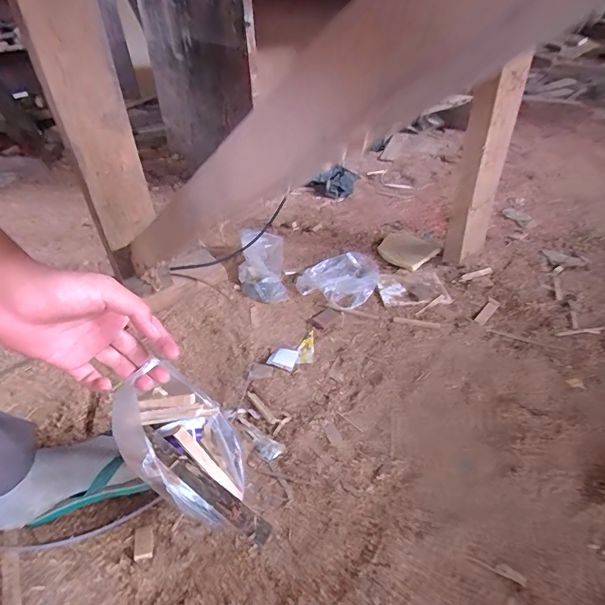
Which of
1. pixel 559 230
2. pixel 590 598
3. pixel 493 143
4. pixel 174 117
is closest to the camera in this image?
pixel 590 598

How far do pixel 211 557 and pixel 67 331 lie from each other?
1.349 feet

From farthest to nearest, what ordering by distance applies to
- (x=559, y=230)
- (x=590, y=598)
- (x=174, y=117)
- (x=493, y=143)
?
(x=174, y=117)
(x=559, y=230)
(x=493, y=143)
(x=590, y=598)

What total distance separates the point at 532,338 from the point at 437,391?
1.088 ft

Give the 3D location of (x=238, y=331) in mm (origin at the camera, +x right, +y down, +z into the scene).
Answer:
(-150, 67, 972)

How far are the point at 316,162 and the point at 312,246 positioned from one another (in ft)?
3.317

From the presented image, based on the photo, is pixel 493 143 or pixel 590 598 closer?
pixel 590 598

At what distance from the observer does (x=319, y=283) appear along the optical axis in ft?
3.581

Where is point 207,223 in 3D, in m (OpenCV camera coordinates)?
(-0.109, -0.091, 0.477)

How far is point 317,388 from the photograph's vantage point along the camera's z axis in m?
0.837

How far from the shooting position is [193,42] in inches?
64.30

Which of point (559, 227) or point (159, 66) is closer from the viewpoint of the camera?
point (559, 227)

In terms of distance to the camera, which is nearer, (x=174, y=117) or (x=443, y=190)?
(x=443, y=190)

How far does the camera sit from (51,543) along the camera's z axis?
61.2 centimetres

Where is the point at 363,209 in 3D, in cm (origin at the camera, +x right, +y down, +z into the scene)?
(25.0, -38.0, 171.0)

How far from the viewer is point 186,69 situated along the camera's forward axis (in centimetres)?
178.0

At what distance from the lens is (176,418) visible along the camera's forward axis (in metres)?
0.485

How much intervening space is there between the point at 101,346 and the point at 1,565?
443 mm

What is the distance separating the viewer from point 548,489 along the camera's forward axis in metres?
0.669

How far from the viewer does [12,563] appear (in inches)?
23.31

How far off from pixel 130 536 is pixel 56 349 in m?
0.392

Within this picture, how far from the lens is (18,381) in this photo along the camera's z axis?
0.866 meters

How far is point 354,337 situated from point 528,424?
38.5 cm
